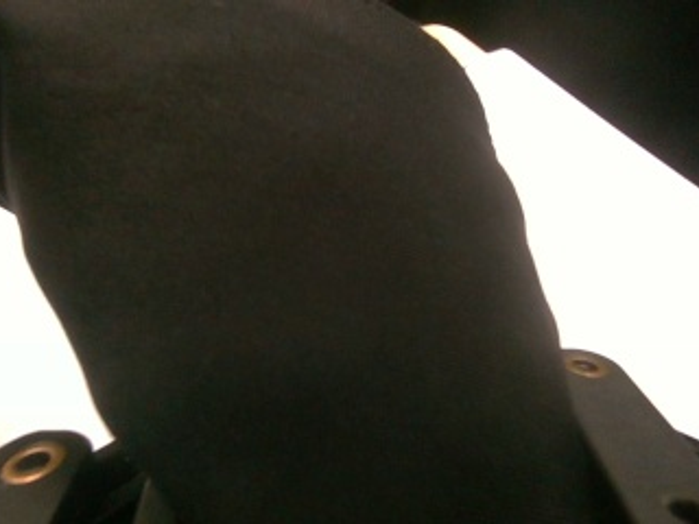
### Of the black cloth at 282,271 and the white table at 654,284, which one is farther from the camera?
the white table

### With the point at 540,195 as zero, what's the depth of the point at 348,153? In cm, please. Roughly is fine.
about -38 cm

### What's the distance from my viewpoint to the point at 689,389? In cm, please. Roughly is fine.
about 35 cm

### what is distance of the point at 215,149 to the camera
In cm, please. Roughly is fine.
about 6 cm

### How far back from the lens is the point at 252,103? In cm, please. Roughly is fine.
about 6 cm

